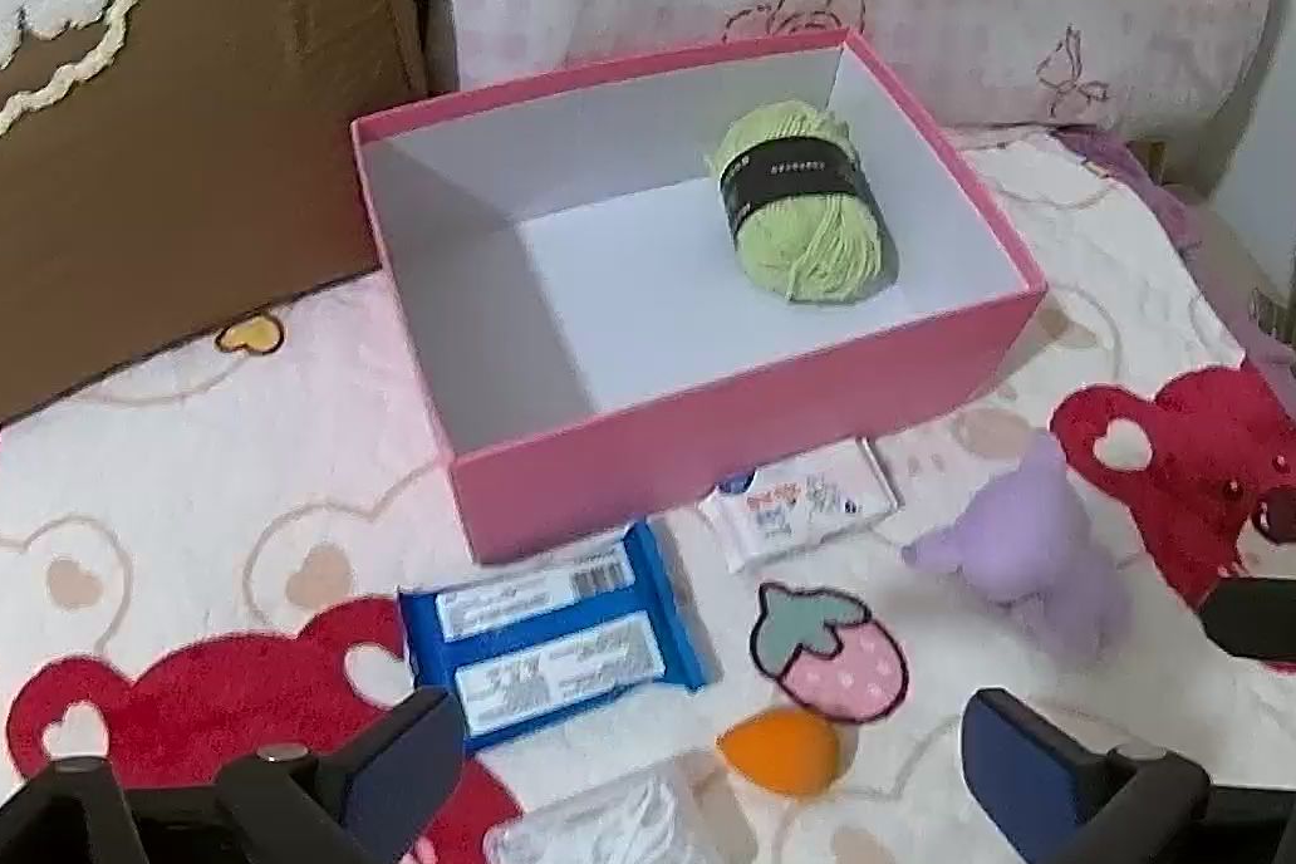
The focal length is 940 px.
Side to side, the width of the pink box at 600,357 is about 31 centimetres.
The straight-line distance between the purple plush at 1025,550 and the green yarn ball at 809,250 is 19 centimetres.
The distance separating the pink box at 600,357 and the blue wipes pack at 544,641 is roughly 16 centimetres.
